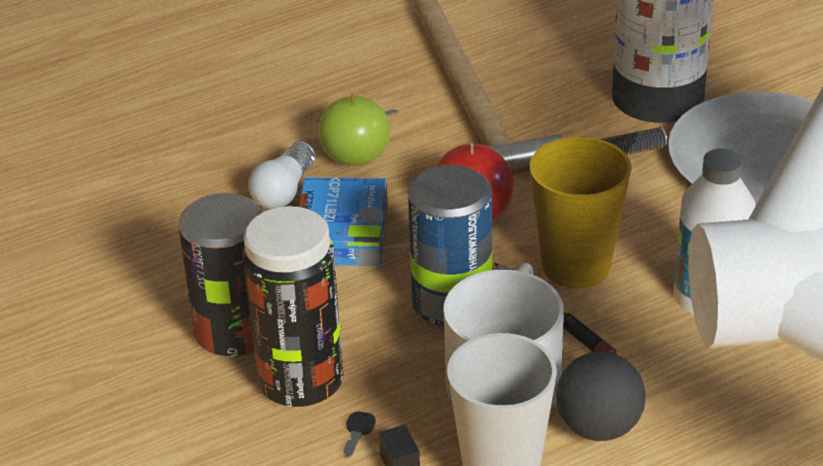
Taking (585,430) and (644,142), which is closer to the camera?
(585,430)

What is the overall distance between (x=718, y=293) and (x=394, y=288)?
0.43 m

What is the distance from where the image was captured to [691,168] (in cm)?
151.2

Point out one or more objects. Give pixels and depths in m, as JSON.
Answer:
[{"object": "can", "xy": [217, 271], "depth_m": 1.294}]

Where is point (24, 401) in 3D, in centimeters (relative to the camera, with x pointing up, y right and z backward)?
(-13.2, -30.3, -132.5)

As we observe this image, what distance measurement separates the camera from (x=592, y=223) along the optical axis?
1.36 meters

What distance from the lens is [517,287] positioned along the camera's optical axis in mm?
1315

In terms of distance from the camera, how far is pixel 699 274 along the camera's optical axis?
1089 millimetres

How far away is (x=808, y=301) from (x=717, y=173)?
0.28 m

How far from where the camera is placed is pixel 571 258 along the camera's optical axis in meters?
1.39

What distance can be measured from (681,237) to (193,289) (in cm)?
38.9

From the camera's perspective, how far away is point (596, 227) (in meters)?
1.36

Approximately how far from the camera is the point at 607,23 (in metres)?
1.73

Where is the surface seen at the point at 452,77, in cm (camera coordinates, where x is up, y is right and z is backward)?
(15.0, 4.0, -162.8)

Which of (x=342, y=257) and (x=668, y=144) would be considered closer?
(x=342, y=257)

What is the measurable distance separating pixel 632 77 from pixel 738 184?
28.2 centimetres

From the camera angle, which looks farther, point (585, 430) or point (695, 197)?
point (695, 197)

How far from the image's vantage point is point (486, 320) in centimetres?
133.7
